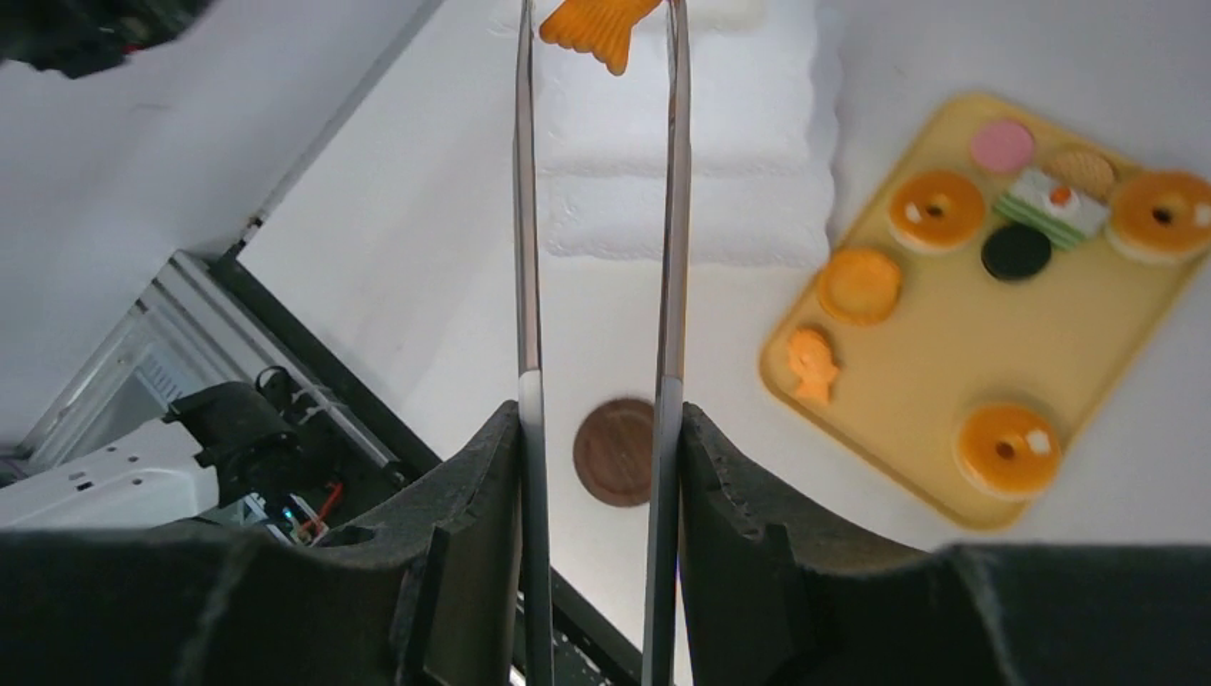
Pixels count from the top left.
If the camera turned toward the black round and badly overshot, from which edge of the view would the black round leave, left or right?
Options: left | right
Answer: left
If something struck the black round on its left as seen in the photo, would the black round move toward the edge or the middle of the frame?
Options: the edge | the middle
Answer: the edge
